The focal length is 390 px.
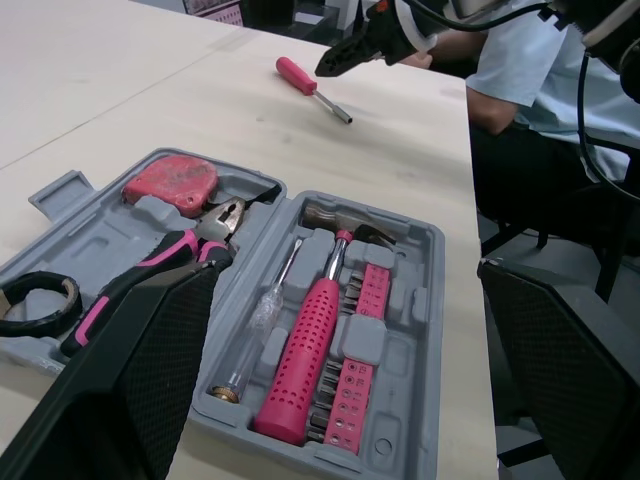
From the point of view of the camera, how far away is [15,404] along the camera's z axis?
18.6cm

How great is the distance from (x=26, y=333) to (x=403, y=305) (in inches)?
8.15

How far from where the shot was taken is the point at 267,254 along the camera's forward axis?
26.1 centimetres

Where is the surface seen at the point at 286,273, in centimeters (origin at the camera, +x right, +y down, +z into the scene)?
(-2.2, 1.9, 25.6)

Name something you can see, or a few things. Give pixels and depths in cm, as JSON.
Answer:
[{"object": "pink-handled pliers", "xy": [151, 264], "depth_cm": 23.5}, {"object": "pink hammer", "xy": [301, 361], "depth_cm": 20.5}, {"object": "open grey tool case", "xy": [91, 245], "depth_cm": 25.2}]

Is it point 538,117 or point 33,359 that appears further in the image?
point 538,117

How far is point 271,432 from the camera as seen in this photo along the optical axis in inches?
7.05

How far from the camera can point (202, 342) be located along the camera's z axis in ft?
0.295

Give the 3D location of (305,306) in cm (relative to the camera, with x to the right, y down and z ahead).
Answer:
(-0.9, 3.7, 23.4)

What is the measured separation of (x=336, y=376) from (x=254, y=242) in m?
0.108

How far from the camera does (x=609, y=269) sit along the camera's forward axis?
900 mm

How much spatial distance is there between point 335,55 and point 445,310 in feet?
1.045

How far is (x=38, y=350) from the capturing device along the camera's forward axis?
7.47 inches

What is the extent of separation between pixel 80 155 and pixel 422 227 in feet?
0.998

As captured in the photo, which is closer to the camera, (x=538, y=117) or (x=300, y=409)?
(x=300, y=409)

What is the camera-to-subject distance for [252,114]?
45.3 cm

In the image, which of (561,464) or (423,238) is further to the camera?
(423,238)

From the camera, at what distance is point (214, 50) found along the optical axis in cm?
60.5
